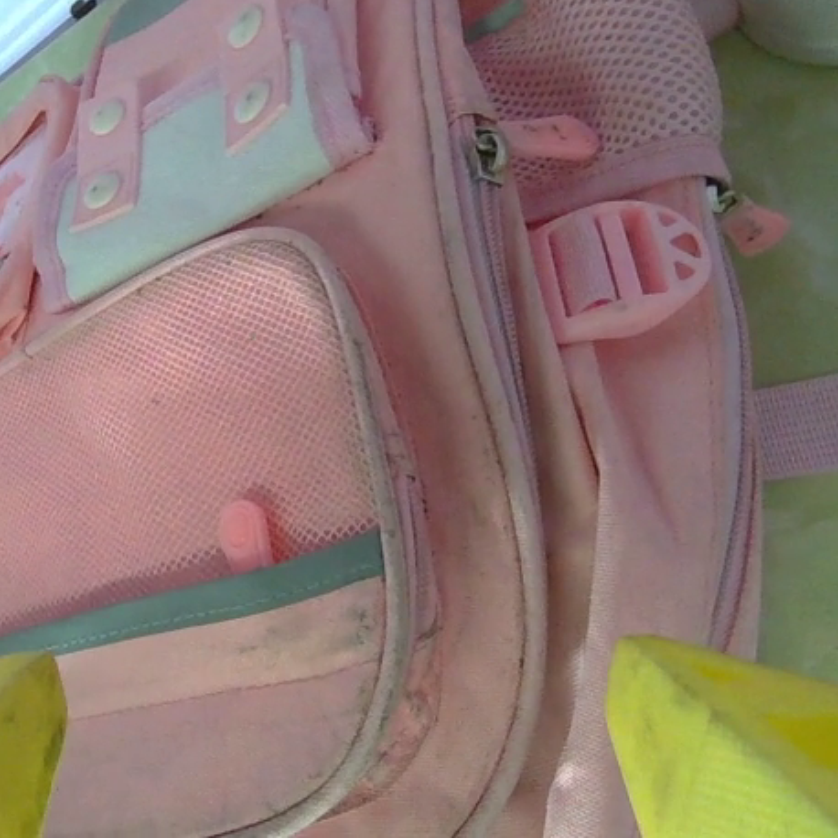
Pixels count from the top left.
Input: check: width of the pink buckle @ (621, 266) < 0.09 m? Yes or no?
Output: Yes
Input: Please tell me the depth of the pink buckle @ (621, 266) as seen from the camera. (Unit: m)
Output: 0.161 m.
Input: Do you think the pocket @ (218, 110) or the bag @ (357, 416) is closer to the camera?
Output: The bag is in front.
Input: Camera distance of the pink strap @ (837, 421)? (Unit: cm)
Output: About 18.9 cm.
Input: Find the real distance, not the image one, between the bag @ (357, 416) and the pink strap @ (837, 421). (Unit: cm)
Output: Approximately 13.4 cm.
